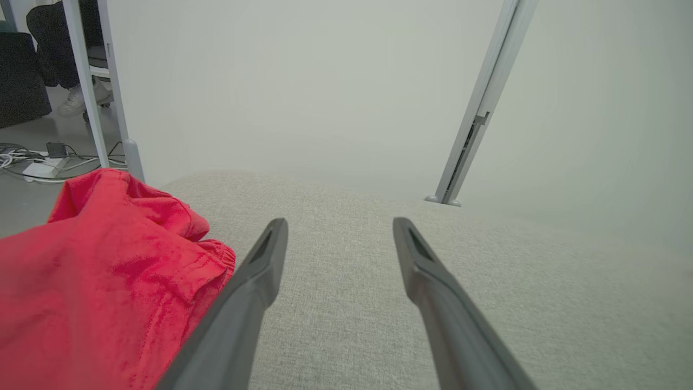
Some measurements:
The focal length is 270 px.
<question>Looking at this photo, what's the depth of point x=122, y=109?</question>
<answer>746 millimetres</answer>
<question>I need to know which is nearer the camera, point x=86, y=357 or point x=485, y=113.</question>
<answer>Point x=86, y=357</answer>
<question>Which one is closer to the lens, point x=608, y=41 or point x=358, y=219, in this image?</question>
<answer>Point x=358, y=219</answer>
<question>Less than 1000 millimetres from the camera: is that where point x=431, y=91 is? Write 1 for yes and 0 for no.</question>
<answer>1</answer>
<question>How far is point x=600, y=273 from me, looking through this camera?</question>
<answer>334 millimetres</answer>
